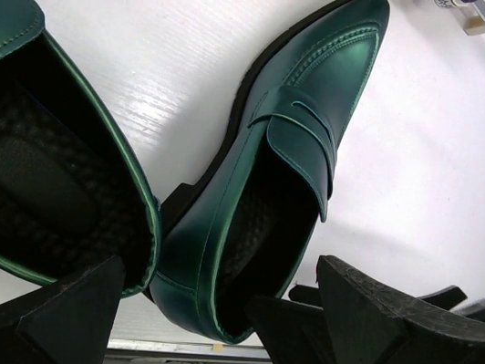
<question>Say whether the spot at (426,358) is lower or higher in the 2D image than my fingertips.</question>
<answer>In the 2D image, the spot at (426,358) appears lower than the fingertips.</answer>
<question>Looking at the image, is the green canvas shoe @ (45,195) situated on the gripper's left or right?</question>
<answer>Pretty sure it's left.</answer>
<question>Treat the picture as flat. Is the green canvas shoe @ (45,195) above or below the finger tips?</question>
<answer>The green canvas shoe @ (45,195) appears above the finger tips in the picture.</answer>
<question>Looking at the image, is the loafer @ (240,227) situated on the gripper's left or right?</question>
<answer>Pretty sure it's right.</answer>
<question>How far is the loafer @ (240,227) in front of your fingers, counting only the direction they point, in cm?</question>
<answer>I'd say 9.0 cm.</answer>
